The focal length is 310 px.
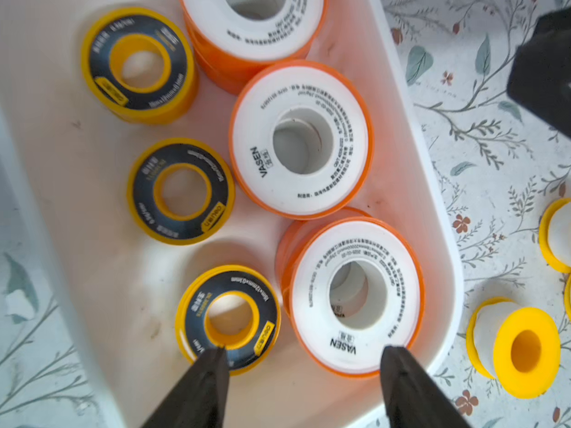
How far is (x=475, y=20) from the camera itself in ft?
0.671

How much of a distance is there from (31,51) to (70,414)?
0.556 feet

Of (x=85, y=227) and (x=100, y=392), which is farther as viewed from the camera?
(x=85, y=227)

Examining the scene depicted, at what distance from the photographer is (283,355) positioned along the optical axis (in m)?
0.185

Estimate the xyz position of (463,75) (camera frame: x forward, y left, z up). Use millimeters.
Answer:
(205, -129, 94)

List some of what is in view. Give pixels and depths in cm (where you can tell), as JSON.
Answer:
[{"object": "orange rolls", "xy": [263, 164], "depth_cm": 14.0}, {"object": "storage box", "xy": [51, 108]}]

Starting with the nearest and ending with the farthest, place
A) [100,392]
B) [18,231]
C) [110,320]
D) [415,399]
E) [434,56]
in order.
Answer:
[415,399], [100,392], [110,320], [18,231], [434,56]

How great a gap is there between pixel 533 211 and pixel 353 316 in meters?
0.175

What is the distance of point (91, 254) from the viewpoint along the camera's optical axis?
145 mm

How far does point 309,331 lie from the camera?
14.7 cm

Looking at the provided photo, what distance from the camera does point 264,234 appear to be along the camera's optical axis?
0.608 feet

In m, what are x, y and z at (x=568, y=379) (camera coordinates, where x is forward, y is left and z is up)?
(0.234, -0.225, -0.123)

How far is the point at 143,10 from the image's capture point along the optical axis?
15.8 cm

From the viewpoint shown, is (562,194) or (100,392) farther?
(562,194)

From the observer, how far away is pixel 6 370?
0.177 metres

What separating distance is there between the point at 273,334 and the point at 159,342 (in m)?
0.059

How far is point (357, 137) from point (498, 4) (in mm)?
181

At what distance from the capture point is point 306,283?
14.7 cm
